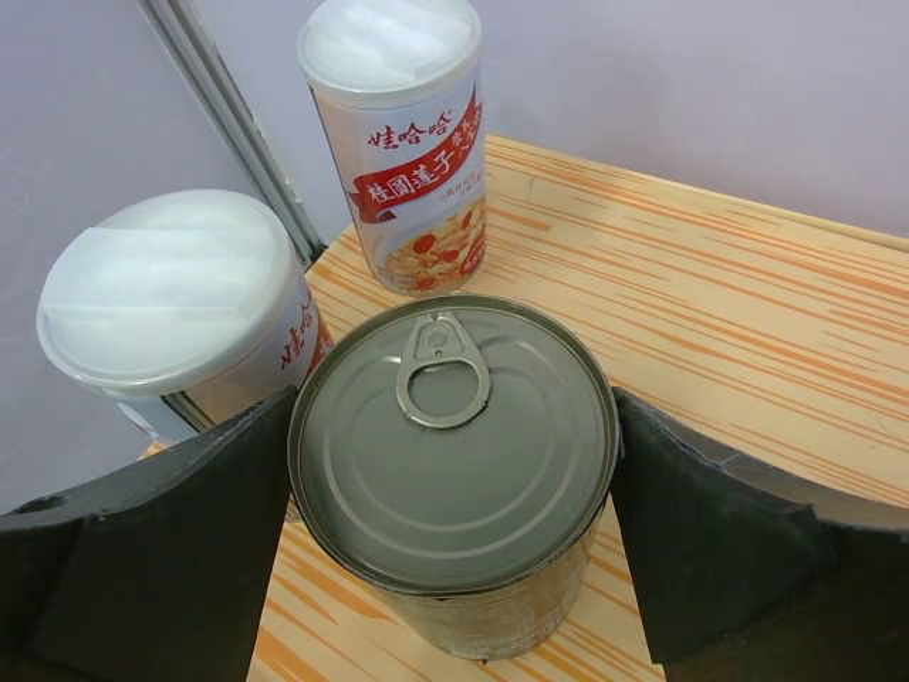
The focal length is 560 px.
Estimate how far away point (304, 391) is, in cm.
13.1
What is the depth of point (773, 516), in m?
0.07
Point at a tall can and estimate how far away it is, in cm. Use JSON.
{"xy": [389, 67], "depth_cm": 19.1}
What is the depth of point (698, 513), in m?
0.09
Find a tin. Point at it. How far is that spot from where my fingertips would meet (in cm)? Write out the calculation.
Where the fingertips would meet: at (447, 405), depth: about 14.9 cm
Tin: at (452, 446), depth: about 11.7 cm
Forward = object depth - fingertip depth = 11.7 - 14.9 = -3.2 cm
Right of the fingertips: about 0.1 cm
Down from the fingertips: about 0.5 cm
Distance = sqrt(forward^2 + right^2 + down^2) = sqrt((-3.2)^2 + 0.1^2 + 0.5^2) = 3.2 cm
